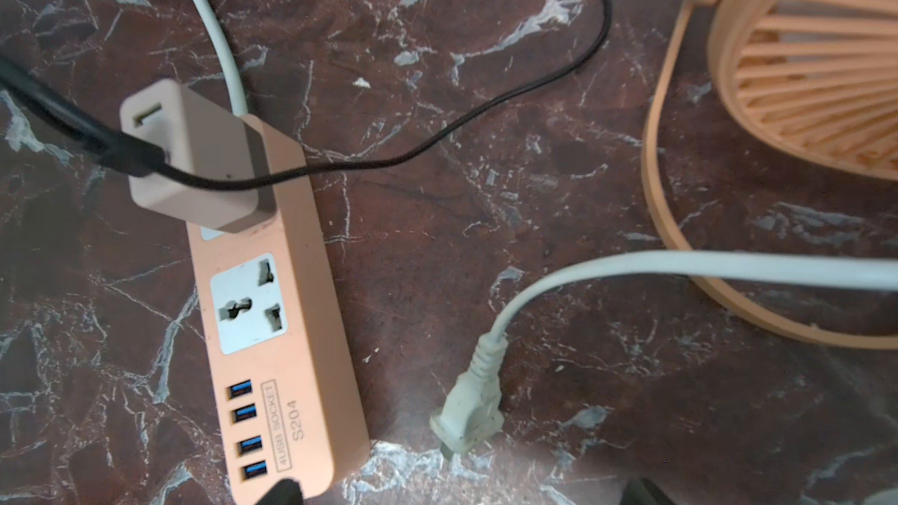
(1) Turn this picture upside down. Is the pinkish adapter located at (192, 157) then on the left or right of the white two-pin plug located at (471, 407)?
Solution: Right.
(2) To make space for a caption beside the pinkish adapter located at (192, 157), away from the white two-pin plug located at (471, 407), should the image be padded on the right or left edge?
Solution: Left.
